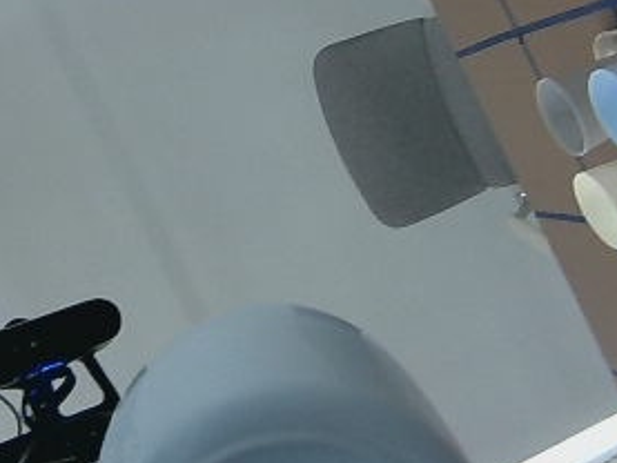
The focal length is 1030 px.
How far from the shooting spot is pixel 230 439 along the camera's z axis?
0.142m

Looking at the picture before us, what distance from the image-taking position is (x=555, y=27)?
106.8 cm

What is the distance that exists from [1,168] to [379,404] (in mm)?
2194

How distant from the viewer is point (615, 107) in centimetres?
82.7

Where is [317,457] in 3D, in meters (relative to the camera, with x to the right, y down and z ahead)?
(0.001, 0.030, 0.143)

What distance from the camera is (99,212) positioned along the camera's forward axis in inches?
88.96

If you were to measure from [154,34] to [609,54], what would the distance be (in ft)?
4.708

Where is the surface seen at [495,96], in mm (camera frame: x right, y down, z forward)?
(240, -174, 1343)

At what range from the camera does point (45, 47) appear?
7.263 ft

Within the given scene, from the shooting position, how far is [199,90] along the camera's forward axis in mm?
2264

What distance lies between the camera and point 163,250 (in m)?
2.285

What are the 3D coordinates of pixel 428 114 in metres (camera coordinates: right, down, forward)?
(0.242, -0.237, 2.095)

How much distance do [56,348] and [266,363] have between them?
1.125ft

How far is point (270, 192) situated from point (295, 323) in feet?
6.995

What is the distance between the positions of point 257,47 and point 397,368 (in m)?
2.149

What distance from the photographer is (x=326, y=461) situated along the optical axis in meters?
0.143

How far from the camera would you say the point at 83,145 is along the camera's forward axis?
2.243 m

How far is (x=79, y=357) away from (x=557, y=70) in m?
0.771
